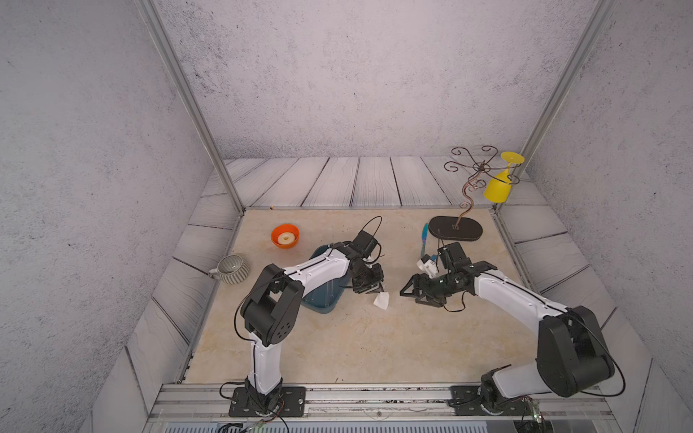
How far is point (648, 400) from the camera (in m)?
0.641
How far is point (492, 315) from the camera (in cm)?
91.0
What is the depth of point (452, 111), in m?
0.943
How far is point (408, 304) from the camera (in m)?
0.939
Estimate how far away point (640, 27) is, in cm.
64.4
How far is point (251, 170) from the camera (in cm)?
112.3
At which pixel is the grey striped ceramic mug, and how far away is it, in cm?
(226, 271), 100.8 cm
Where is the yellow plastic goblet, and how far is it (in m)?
(498, 189), 0.988 m
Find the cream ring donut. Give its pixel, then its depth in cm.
(284, 238), 107.6 cm
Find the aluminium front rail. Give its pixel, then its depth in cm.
(379, 403), 75.6 cm
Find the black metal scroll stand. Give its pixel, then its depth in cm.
(462, 228), 112.9 cm
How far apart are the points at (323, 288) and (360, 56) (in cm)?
75.3
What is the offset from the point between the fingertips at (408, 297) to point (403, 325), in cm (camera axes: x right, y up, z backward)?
-0.5, -10.2, -4.5
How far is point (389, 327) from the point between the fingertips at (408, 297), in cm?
12.4
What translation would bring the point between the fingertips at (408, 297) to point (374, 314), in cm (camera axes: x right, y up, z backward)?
-10.1, -7.2, -6.6
